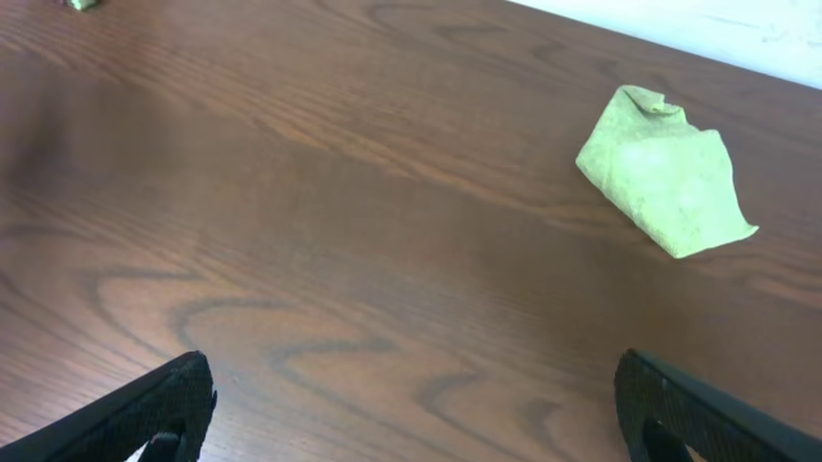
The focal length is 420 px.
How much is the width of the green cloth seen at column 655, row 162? 21 centimeters
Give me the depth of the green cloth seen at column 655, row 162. 46 centimeters
